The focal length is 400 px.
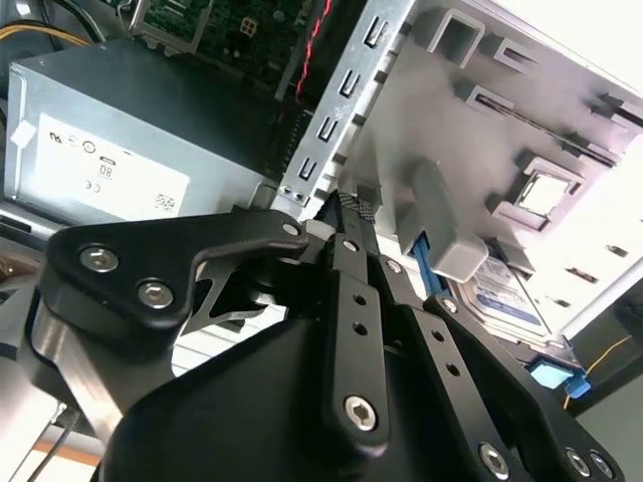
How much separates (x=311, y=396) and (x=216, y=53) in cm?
29.4

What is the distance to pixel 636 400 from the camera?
5.215 feet

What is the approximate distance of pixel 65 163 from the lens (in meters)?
0.212

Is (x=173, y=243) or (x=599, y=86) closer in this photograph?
(x=173, y=243)

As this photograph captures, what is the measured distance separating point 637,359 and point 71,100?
2.106m

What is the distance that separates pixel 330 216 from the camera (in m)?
0.156

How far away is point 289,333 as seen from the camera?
8.3 centimetres

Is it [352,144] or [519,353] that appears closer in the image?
[519,353]

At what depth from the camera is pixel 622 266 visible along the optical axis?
41.9 centimetres

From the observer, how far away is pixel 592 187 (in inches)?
14.73

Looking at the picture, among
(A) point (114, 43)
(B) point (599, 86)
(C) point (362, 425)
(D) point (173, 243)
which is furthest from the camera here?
(B) point (599, 86)

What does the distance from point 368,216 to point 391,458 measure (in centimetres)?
10.2

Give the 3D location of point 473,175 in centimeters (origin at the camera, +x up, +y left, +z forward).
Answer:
(5.9, -14.1, 36.5)

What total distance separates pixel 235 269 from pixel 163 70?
0.699ft

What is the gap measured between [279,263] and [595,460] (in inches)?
3.23

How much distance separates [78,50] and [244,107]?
3.99 inches

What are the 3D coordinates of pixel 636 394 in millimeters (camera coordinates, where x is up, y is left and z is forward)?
(-629, -1284, 1598)

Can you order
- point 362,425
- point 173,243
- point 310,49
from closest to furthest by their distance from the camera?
point 362,425 < point 173,243 < point 310,49

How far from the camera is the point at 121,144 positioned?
0.205m

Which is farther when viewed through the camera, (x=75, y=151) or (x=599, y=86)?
(x=599, y=86)

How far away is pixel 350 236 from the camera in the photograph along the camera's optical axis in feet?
0.437

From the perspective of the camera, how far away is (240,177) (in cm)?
21.2

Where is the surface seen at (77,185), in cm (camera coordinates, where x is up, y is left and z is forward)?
(3.0, 13.3, 21.8)
